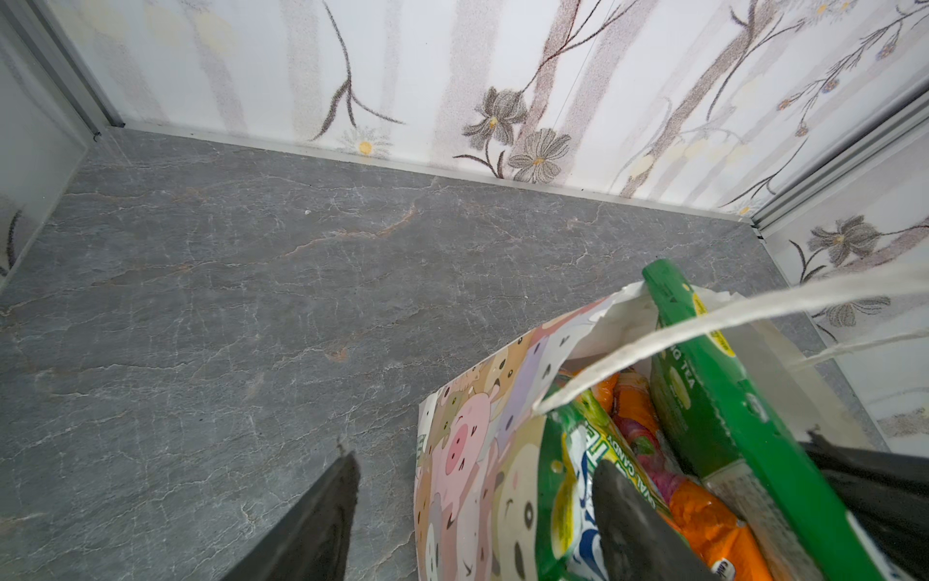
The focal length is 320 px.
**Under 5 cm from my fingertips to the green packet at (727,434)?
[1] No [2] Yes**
1

